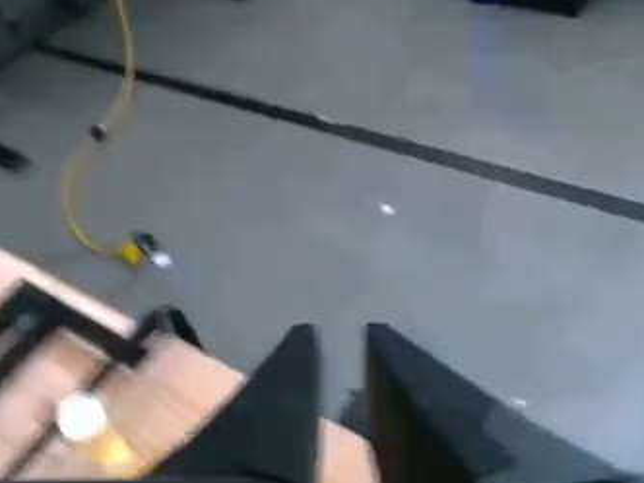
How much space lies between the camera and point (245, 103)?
2.41m

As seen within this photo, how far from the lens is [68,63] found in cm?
281.7

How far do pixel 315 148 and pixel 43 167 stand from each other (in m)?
1.03

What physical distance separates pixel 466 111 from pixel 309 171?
59.0 cm

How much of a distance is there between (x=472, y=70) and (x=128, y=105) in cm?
134.9

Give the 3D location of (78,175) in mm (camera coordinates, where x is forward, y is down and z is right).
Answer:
(2249, -241, -888)

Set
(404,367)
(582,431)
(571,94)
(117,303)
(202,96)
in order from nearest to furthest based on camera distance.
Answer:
(404,367) < (582,431) < (117,303) < (571,94) < (202,96)

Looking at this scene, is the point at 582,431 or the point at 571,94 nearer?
the point at 582,431

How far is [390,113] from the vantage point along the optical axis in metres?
2.25

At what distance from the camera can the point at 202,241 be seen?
1954 mm

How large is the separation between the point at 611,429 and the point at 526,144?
3.176 feet

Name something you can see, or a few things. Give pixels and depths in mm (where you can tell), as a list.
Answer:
- yellow cable [127,68]
- concrete floor [588,260]: 1706 mm

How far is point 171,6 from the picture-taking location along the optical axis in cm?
302.8

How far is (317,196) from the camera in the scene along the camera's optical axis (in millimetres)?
2022

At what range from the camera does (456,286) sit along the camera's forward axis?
5.609ft

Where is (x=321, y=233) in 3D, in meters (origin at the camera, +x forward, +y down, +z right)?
(1.908, -0.024, -0.006)

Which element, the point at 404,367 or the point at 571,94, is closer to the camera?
the point at 404,367

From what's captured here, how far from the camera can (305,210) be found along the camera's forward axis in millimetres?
1988
